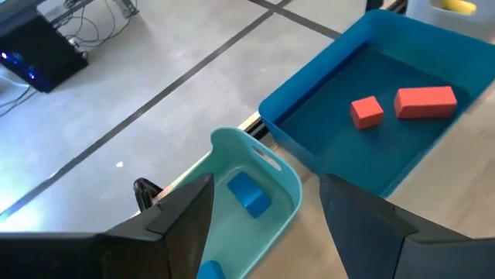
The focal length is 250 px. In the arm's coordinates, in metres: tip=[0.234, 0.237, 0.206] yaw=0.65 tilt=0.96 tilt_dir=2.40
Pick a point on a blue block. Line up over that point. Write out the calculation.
Blue block: pixel (249, 192)
Going straight down, the gripper lands at: (306, 261)
Error right in the image ≈ -0.061 m
Error up in the image ≈ 0.080 m
Image right, in the arm's axes = (cos(yaw), sin(yaw)) = (cos(0.65), sin(0.65)) = (0.796, 0.605)
Image up, in the arm's axes = (-sin(yaw), cos(yaw)) = (-0.605, 0.796)
Move = error right * image right + error up * image up = -0.061 * (0.796, 0.605) + 0.080 * (-0.605, 0.796) = (-0.097, 0.027) m
Target = tip + move = (0.234, 0.237) + (-0.097, 0.027) = (0.137, 0.264) m
Distance to move = sqrt((-0.097)^2 + 0.027^2) = 0.101 m
Lined up before moving (within 0.02 m)? 0.101 >= 0.02, so no
